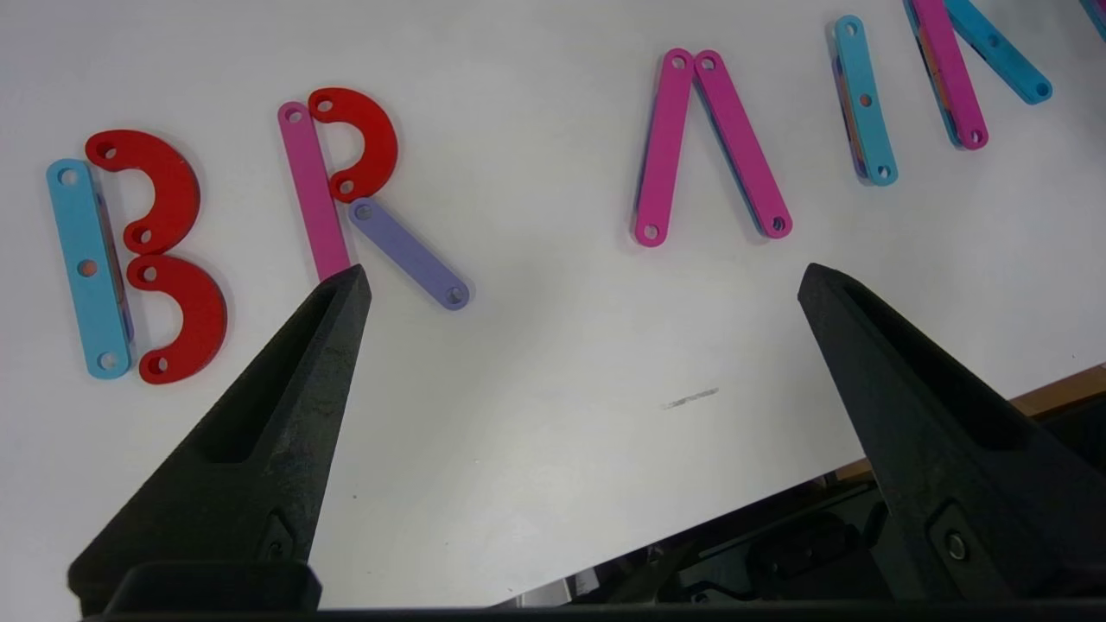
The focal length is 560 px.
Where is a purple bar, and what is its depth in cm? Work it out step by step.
Pixel: (406, 253)
Opposite edges: (354, 202), (465, 305)
Apparent span = √((465 − 354)² + (305 − 202)²) = 151 px
Real span ≈ 8.9 cm
Distance from the camera = focal length × real span / apparent span = 560 × 8.9 / 151 = 33.0 cm
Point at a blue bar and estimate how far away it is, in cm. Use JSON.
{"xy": [87, 268], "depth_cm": 29.8}
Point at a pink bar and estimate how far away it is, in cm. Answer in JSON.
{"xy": [311, 185], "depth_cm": 32.2}
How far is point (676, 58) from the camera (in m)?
0.361
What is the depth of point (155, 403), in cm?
30.2
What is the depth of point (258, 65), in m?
0.329
